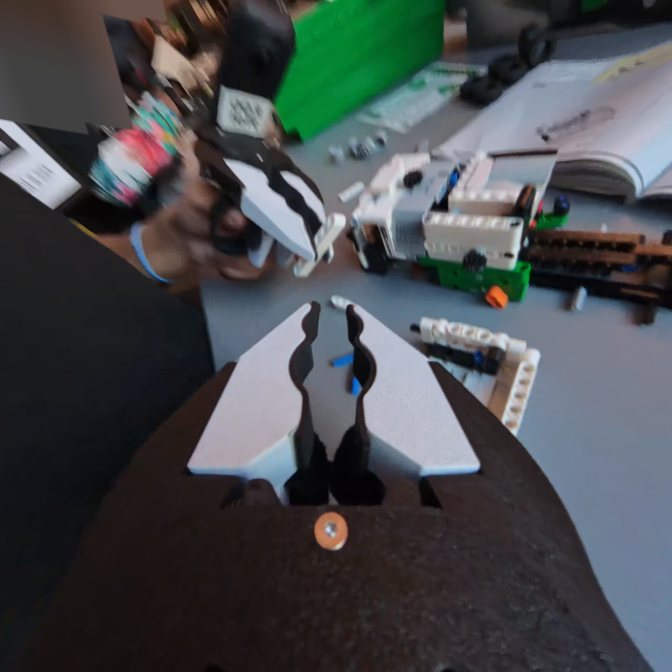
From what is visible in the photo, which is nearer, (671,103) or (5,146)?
(671,103)

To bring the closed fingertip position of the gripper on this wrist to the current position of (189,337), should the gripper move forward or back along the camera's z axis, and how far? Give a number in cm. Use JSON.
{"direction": "forward", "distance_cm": 11.3}

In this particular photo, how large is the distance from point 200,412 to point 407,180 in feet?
0.629

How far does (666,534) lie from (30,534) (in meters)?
0.290

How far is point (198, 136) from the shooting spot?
0.217 meters

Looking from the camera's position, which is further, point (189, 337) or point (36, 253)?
point (189, 337)

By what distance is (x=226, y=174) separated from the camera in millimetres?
183

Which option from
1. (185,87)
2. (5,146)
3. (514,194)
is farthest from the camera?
(185,87)

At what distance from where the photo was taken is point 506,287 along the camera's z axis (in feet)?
0.611

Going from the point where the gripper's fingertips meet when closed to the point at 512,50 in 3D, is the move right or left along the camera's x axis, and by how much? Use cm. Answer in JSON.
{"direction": "right", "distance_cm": 23.6}

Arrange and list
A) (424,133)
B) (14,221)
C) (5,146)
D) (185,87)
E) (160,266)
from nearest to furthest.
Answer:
(14,221) → (160,266) → (424,133) → (5,146) → (185,87)

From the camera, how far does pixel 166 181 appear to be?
86.2 cm

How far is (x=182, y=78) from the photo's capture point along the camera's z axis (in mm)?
1174

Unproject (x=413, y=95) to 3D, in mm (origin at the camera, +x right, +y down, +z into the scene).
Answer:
(113, -351, 411)

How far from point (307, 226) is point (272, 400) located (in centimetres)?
13.2

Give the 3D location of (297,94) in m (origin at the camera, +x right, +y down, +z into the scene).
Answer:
(-0.057, -0.353, 0.412)

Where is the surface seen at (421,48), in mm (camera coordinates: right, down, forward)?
(132, -442, 434)

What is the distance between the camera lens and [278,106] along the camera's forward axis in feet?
1.363

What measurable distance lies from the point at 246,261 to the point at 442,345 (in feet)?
0.632

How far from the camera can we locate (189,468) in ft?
0.208

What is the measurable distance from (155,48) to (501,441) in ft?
6.966

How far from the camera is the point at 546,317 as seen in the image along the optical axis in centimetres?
18.2

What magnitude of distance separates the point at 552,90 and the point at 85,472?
1.697 feet

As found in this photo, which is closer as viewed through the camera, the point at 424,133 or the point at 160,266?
the point at 160,266

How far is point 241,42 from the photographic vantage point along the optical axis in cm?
18.8

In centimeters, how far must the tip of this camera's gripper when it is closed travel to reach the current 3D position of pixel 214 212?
12.8

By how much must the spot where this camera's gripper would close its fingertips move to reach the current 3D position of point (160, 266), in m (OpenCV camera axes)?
(-0.176, -0.055, 0.132)
